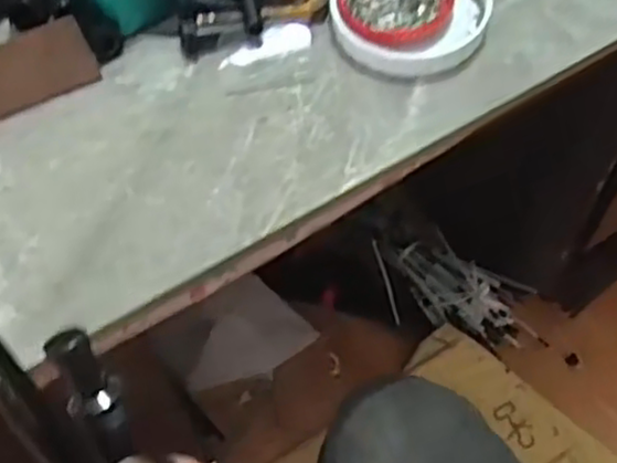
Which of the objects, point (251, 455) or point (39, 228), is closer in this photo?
point (39, 228)

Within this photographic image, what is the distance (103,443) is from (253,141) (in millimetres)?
230

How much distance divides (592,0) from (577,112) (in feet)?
1.364

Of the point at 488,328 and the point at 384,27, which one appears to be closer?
the point at 384,27

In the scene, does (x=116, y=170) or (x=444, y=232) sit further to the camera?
(x=444, y=232)

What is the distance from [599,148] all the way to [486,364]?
0.416m

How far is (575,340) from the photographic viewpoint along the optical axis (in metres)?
1.213

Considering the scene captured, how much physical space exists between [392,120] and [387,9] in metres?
0.077

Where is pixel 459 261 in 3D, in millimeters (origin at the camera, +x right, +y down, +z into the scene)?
(230, 47, 1191)

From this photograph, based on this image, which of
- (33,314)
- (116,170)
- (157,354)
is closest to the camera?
(33,314)

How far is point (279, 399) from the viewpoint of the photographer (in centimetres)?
120.8

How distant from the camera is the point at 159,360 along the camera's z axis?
3.683ft

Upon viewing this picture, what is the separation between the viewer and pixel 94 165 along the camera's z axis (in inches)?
16.75

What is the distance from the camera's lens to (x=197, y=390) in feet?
3.755

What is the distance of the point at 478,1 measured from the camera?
47.0 cm

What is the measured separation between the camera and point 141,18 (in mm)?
469

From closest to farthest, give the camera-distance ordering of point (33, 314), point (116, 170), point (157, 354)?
point (33, 314) < point (116, 170) < point (157, 354)

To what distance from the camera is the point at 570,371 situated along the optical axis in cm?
119.3

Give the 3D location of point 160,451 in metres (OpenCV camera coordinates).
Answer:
(-0.212, 0.314, 1.086)

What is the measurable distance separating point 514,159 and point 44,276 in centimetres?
75.2

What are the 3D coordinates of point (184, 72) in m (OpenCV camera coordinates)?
(-0.071, -0.090, 0.458)

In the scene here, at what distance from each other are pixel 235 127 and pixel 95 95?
0.278ft

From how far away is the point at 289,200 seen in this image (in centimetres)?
40.8
